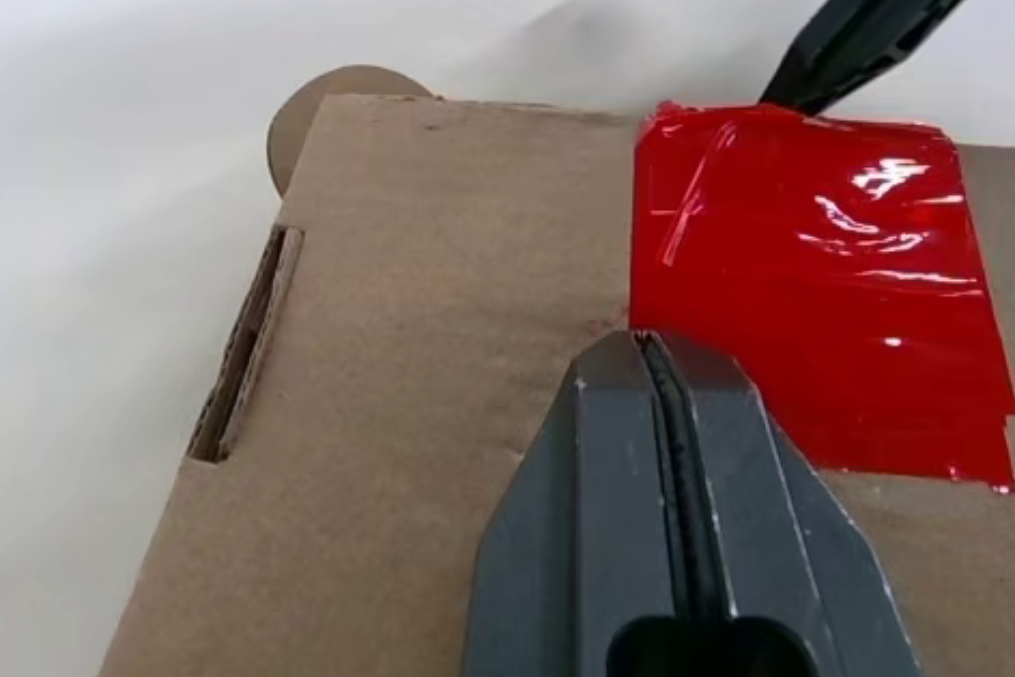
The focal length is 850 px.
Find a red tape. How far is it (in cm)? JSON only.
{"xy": [805, 243], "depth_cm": 11.5}
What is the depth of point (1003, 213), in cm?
12.1
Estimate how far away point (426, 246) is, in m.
0.117
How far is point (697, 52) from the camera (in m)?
0.229
